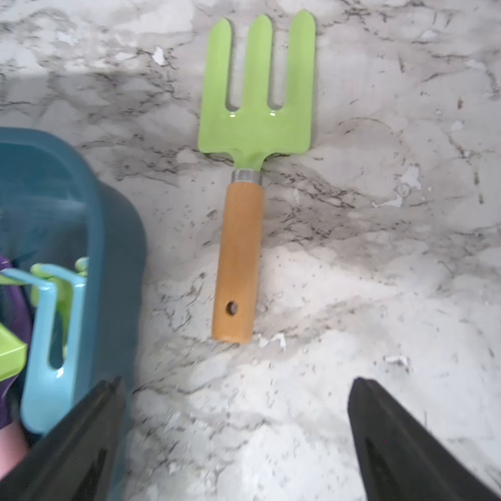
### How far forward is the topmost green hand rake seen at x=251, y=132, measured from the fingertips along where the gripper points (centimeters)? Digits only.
12.9

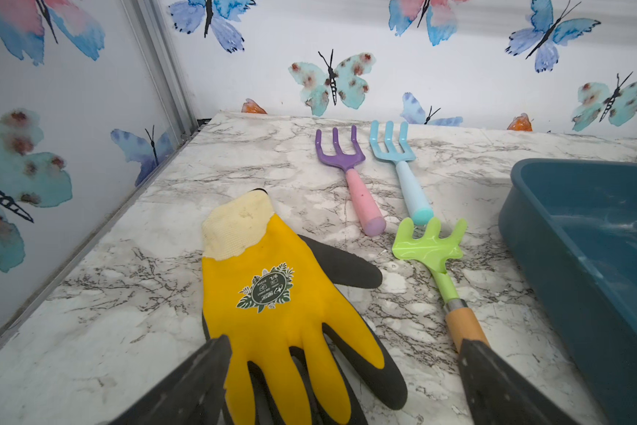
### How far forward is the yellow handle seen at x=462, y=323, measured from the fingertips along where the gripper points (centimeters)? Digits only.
6.7

